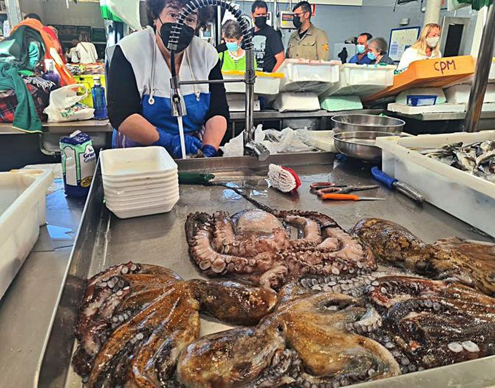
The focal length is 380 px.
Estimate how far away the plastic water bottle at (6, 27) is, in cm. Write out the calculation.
Endpoints: (5, 19), (7, 36)
Actual size ≈ 32.4 cm
Apparent size = sqrt((7 - 5)^2 + (36 - 19)^2) = 17 px
Distance = focal length * actual size / apparent size = 380 * 32.4 / 17 = 724.2 cm
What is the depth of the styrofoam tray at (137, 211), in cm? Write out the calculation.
Endpoints: (112, 213), (173, 207)
Actual size ≈ 27.1 cm
Apparent size = sqrt((173 - 112)^2 + (213 - 207)^2) = 61 px
Distance = focal length * actual size / apparent size = 380 * 27.1 / 61 = 168.8 cm
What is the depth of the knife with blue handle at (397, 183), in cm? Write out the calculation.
Endpoints: (370, 170), (423, 202)
Actual size ≈ 32.8 cm
Apparent size = sqrt((423 - 370)^2 + (202 - 170)^2) = 62 px
Distance = focal length * actual size / apparent size = 380 * 32.8 / 62 = 201.0 cm
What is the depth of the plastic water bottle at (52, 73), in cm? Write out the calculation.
Endpoints: (45, 59), (57, 87)
Actual size ≈ 33.3 cm
Apparent size = sqrt((57 - 45)^2 + (87 - 59)^2) = 30 px
Distance = focal length * actual size / apparent size = 380 * 33.3 / 30 = 421.8 cm
